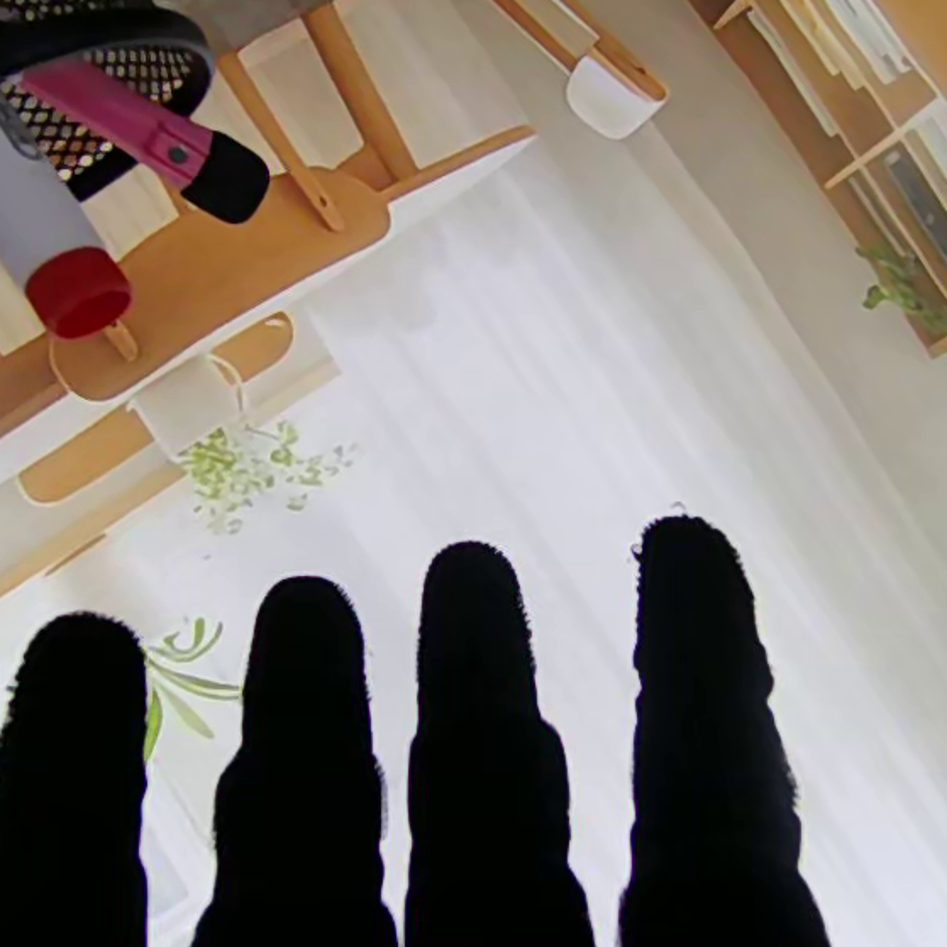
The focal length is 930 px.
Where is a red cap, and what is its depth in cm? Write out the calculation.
Location: (73, 288)
Opposite edges: (40, 315), (120, 267)
Size in pixels = √((120 - 40)² + (315 - 267)²) = 93 px
Actual size ≈ 1.3 cm
Depth = focal length × actual size / size in pixels = 930 × 1.3 / 93 = 13.0 cm
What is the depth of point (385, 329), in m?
0.46
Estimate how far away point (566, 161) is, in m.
0.50
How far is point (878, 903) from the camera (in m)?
0.47
